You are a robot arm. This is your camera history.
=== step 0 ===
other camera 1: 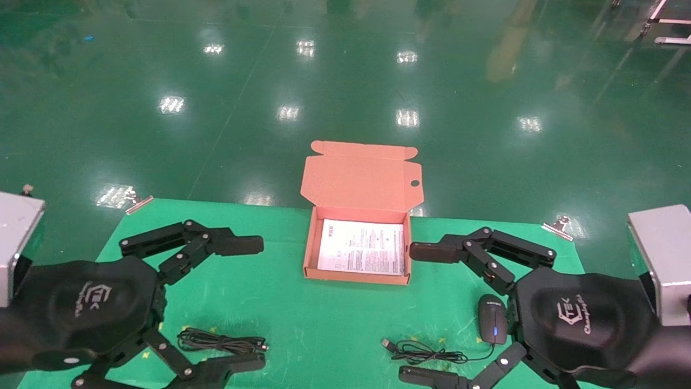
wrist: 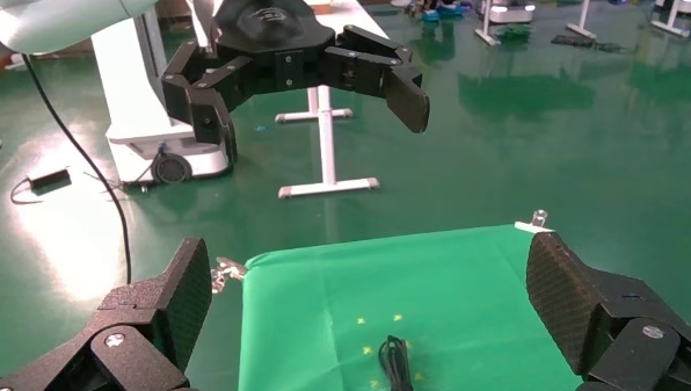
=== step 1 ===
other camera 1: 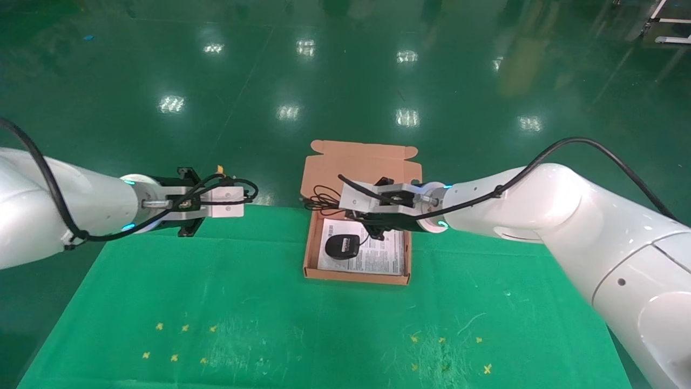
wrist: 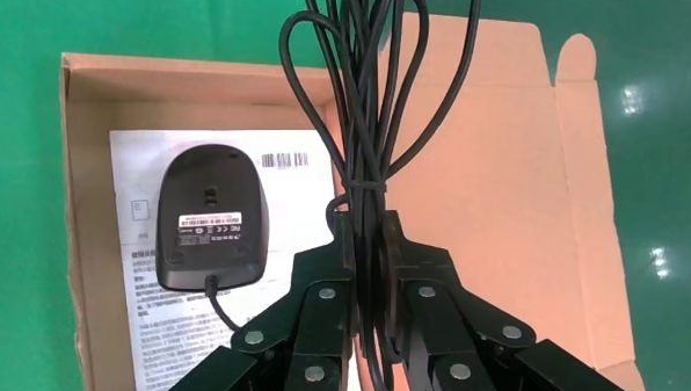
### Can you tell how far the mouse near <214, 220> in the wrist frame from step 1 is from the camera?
27cm

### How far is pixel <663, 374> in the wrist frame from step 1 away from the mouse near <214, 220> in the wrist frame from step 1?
55cm

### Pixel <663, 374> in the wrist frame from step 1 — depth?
56cm

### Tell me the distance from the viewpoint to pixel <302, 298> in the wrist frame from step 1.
12cm

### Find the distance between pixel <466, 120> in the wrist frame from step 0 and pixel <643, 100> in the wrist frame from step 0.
96cm

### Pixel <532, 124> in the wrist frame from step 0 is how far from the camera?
241cm

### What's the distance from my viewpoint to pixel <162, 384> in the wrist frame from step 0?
8cm

